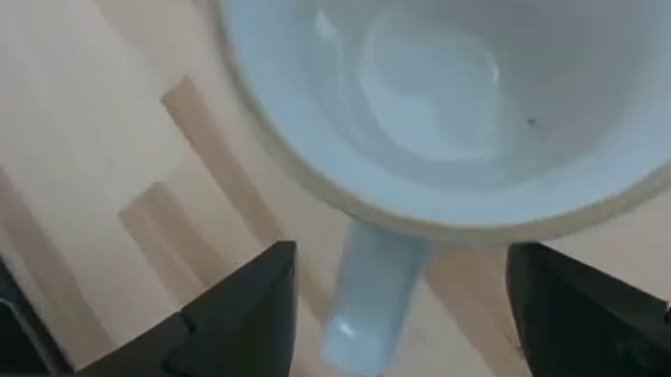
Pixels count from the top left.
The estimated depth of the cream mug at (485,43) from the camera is 7.3 in.
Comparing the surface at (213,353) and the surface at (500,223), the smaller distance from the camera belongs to the surface at (213,353).
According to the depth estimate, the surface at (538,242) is 3.9 in from the camera.
